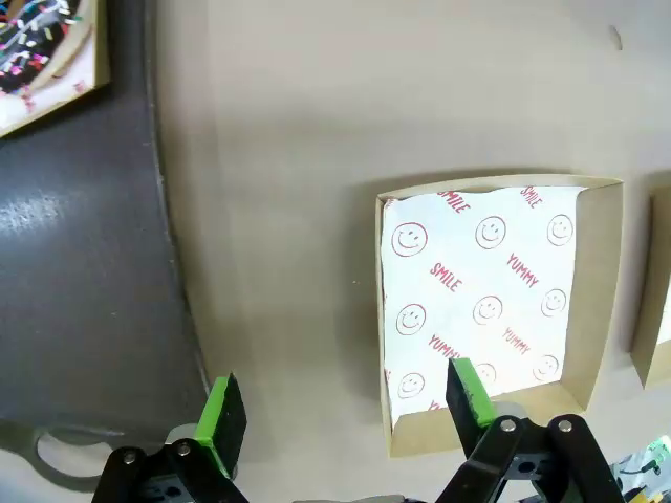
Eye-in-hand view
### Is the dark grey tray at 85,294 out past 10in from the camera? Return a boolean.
False

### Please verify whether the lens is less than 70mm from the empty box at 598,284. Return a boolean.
False

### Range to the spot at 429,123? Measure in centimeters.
Around 17.1cm.

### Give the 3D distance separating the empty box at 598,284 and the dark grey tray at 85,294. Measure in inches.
Around 11.5in.

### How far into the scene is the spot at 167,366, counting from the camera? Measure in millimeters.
Around 197mm.

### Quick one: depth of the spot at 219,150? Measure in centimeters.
Around 17.1cm.

